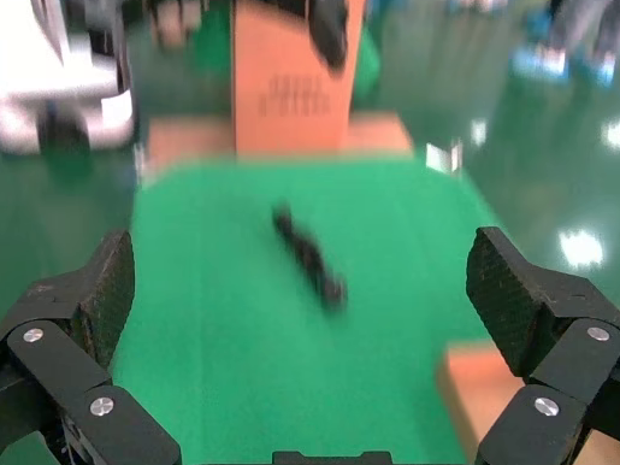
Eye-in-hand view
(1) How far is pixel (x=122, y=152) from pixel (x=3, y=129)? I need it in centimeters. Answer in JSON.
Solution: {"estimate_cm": 48.4}
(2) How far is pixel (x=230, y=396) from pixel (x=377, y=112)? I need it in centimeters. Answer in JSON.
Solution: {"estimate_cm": 215.0}
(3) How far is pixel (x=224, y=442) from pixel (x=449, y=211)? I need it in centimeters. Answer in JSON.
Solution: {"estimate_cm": 51.8}
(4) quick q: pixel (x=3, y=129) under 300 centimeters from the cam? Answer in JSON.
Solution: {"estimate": true}
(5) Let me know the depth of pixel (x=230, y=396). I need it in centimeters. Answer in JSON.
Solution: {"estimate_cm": 58.8}
